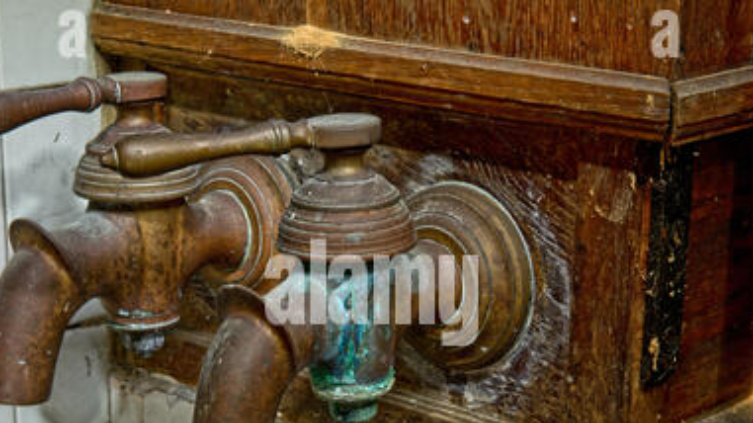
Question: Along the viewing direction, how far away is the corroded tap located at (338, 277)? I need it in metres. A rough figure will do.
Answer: Maybe 0.81 m.

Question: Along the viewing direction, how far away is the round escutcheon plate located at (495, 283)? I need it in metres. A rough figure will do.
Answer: Maybe 0.86 m.

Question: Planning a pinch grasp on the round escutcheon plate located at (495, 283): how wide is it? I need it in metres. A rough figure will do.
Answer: Around 0.08 m across.

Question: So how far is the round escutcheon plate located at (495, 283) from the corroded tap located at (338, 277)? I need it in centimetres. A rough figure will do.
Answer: Close to 8 cm.

